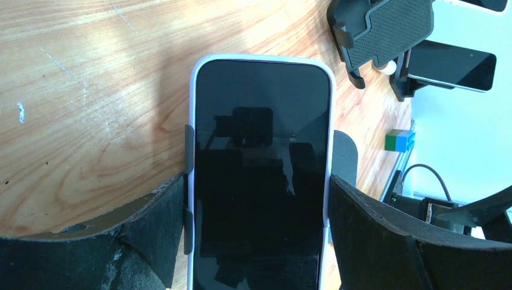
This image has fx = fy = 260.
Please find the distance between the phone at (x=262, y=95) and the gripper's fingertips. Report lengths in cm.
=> 4.8
